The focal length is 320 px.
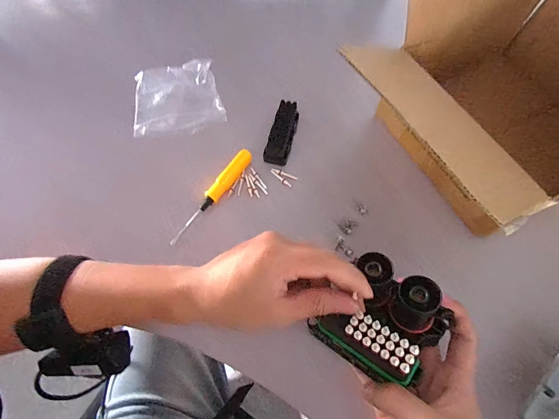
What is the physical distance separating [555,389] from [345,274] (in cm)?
17.8

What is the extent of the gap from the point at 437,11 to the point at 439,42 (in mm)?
33

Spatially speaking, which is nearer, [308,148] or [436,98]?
[436,98]

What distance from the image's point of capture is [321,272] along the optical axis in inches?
8.66

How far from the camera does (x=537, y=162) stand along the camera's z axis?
394 mm

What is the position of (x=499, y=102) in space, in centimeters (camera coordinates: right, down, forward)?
(25.8, -12.7, 40.5)

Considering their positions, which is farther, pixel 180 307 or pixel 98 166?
pixel 98 166

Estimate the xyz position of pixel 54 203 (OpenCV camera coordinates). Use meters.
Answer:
(-0.450, -0.012, 0.611)

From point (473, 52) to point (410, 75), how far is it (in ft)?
0.39

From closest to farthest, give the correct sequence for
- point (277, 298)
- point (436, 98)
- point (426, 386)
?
point (277, 298)
point (426, 386)
point (436, 98)

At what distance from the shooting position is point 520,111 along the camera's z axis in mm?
396

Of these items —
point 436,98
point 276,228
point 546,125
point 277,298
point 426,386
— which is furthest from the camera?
point 546,125

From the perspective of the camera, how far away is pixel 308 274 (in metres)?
0.22

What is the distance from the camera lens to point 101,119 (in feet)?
2.15

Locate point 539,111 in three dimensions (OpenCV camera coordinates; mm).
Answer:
(287, -109, 385)

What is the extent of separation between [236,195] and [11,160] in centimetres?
41.1

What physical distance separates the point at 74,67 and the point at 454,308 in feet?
2.28

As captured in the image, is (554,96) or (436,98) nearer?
(436,98)

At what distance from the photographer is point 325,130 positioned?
368mm

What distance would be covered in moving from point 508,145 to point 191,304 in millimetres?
406

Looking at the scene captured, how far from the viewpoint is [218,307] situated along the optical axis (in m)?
0.23

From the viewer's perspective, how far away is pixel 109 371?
26.1 centimetres

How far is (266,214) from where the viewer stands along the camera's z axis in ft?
1.13
